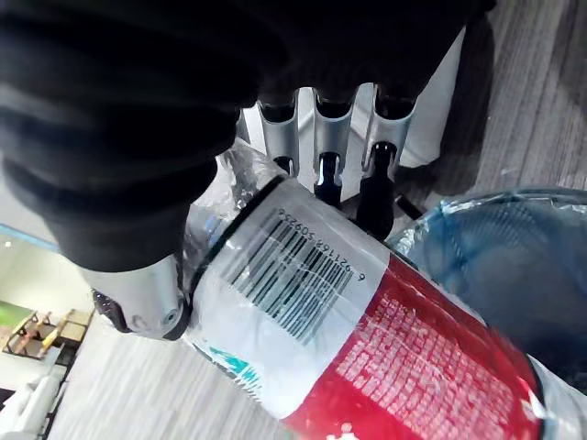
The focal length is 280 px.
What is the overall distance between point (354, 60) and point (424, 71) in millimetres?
22

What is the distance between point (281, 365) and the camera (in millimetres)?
77

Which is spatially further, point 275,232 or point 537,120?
point 537,120

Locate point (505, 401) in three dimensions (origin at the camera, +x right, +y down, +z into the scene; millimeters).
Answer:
(57, 45, 72)

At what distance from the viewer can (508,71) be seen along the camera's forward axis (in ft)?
1.62

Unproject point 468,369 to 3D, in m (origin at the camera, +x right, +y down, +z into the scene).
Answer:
(0.048, 0.037, 0.074)

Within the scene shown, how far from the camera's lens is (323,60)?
64mm

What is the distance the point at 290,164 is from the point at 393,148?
0.161ft

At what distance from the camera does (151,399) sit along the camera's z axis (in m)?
1.21

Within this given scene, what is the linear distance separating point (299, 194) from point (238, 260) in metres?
0.03

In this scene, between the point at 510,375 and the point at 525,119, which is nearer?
the point at 510,375

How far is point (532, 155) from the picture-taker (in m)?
0.40

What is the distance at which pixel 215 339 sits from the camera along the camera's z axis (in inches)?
3.25

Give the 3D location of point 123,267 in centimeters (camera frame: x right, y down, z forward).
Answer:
(-3.6, 0.8, 6.0)

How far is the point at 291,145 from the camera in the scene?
0.13 meters

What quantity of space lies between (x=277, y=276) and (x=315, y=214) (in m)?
0.02

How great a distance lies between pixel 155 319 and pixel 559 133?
0.54 meters

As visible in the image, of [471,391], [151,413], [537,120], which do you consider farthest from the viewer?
[151,413]

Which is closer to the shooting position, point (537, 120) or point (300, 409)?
point (300, 409)

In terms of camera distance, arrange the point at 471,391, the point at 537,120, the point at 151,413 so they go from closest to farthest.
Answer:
the point at 471,391
the point at 537,120
the point at 151,413

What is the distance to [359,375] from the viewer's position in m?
0.07

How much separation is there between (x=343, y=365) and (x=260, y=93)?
0.07m

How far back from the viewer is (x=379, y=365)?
73 millimetres
